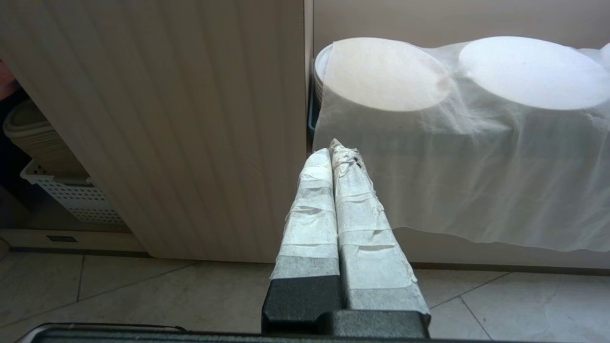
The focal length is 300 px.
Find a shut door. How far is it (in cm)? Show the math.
Pixel: (181, 119)
Edge pixels: (57, 131), (304, 131)
Apparent size = 304 - 57 = 247 px
Physical size ≈ 39.5 cm
Distance = focal length · physical size / apparent size = 300 · 39.5 / 247 = 48.0 cm
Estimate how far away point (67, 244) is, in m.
0.777
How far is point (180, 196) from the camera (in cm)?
58.1
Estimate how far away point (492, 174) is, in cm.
49.7
